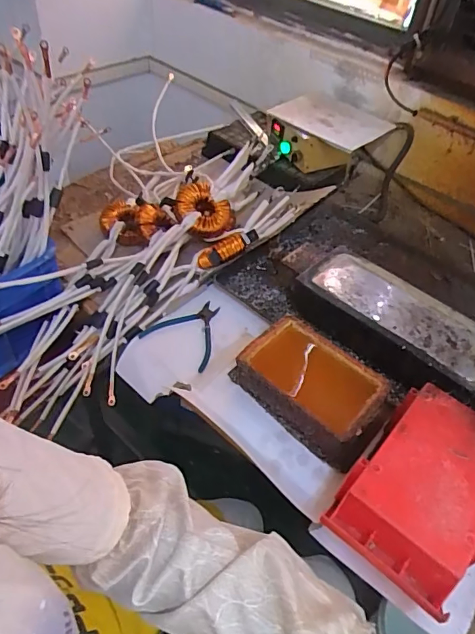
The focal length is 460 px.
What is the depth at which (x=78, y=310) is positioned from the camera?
0.849 m

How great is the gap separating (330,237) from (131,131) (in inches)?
35.43

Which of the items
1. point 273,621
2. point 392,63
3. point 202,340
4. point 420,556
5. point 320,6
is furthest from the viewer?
point 320,6

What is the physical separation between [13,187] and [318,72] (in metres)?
0.821

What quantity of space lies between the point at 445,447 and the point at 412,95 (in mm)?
855

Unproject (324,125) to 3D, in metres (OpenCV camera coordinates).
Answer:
(0.208, -0.455, 1.082)

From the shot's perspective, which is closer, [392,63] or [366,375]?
[366,375]

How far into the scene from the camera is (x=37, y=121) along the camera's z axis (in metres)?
0.717

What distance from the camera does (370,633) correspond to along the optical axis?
0.340 m

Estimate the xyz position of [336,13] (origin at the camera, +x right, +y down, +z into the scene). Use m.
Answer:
(0.249, -0.766, 1.149)

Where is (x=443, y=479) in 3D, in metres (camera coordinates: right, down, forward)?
(0.237, 0.186, 0.522)

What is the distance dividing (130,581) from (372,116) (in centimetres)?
113.3

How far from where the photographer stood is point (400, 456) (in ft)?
1.762

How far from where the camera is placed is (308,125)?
3.531 feet

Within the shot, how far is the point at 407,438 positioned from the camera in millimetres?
554

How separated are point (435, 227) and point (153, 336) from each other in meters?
0.724

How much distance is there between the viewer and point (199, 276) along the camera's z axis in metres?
0.863

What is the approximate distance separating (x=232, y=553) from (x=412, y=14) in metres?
1.182

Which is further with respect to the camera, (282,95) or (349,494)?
(282,95)

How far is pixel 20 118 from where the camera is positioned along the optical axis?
0.763 meters

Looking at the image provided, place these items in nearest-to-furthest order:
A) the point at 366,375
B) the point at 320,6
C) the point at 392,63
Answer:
the point at 366,375
the point at 392,63
the point at 320,6

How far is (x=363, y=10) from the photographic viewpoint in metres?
1.107

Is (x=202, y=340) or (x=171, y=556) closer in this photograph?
(x=171, y=556)
